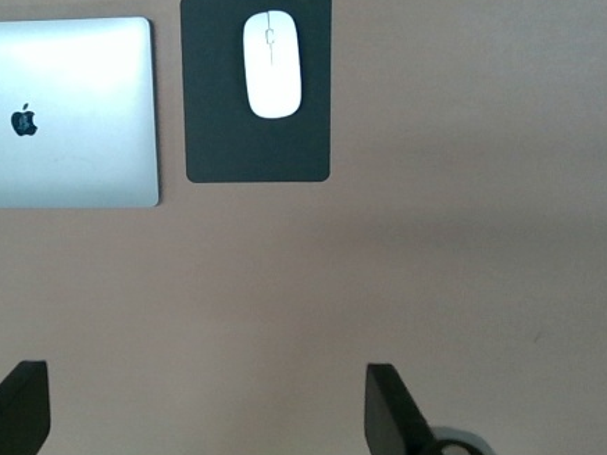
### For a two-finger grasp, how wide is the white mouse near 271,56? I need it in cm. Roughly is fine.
Roughly 6 cm.

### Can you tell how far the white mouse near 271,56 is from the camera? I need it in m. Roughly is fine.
Roughly 0.57 m.

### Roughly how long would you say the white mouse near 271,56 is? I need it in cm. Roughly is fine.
Roughly 11 cm.

